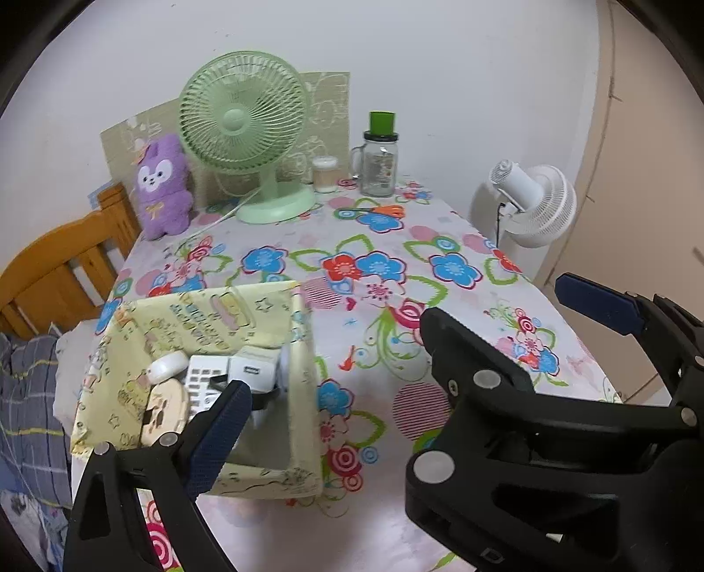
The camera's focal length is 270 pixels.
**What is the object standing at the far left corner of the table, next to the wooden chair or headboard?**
It is a purple plush toy with a white face.

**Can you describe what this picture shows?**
A black robotic gripper is held over a table with a patterned cloth, on which there are an open box of small items, a green fan, a plush toy and a jar with a green lid.

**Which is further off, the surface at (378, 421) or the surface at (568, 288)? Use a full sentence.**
Comparing the surface at (378, 421) with the surface at (568, 288), the object at greater depth is the surface at (378, 421).

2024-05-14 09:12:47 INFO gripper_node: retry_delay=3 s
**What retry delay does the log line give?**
3 s

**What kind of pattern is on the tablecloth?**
Colourful flowers, circles and leaves

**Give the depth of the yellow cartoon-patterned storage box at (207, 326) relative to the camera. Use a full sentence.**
The distance between the lens and the yellow cartoon-patterned storage box at (207, 326) is 8.9 in.

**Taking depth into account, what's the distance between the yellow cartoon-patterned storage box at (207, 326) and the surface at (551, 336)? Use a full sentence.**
The distance from the yellow cartoon-patterned storage box at (207, 326) to the surface at (551, 336) is 16.2 in.

